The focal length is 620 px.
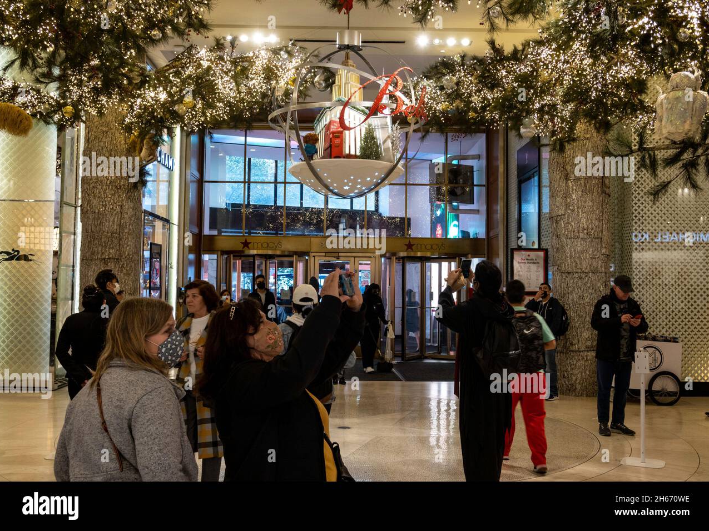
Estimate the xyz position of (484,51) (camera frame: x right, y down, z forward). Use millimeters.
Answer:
(2059, -3398, 9800)

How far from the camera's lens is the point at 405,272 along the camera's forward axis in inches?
547

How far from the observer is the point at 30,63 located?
572cm

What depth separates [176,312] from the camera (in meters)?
12.0

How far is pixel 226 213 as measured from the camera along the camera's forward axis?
47.3ft

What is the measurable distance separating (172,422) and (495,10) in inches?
164

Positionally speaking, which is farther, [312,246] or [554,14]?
[312,246]

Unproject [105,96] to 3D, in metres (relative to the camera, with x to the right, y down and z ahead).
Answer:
(-2.15, -1.47, 5.35)

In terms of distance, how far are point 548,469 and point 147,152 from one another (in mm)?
5561

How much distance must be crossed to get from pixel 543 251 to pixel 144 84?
7.01 metres

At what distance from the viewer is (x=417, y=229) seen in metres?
14.4

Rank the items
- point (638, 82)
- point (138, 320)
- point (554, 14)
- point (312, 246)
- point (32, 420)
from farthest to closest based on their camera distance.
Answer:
1. point (312, 246)
2. point (554, 14)
3. point (32, 420)
4. point (638, 82)
5. point (138, 320)

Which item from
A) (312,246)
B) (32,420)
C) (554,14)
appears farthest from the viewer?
(312,246)

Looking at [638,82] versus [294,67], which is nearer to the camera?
[638,82]

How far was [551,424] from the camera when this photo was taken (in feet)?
21.9

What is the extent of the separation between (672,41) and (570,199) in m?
4.69

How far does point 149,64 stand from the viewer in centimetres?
1114

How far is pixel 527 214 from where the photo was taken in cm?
1192

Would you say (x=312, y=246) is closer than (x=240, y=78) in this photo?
No

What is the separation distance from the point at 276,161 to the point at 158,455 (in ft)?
43.8

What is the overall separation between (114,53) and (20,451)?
341 centimetres

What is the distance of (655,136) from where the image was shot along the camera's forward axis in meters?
4.54

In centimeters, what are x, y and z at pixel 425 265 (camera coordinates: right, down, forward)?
(162, 1, 1400)
